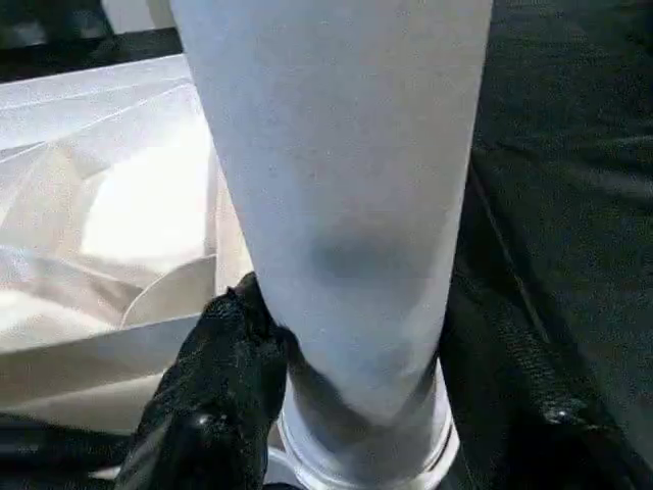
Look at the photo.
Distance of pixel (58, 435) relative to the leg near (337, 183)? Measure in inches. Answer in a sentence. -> The distance is about 8.3 inches.
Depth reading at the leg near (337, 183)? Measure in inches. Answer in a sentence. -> It's about 2.0 inches away.
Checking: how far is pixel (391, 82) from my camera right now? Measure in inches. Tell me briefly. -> Close to 1.7 inches.
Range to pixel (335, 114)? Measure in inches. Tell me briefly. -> About 1.8 inches.
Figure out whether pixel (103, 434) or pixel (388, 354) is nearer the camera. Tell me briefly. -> Should be pixel (388, 354).
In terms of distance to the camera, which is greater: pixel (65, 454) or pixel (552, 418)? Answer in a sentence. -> My answer is pixel (65, 454).
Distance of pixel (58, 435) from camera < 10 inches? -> yes
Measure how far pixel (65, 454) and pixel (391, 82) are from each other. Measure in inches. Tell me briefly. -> Roughly 8.5 inches.
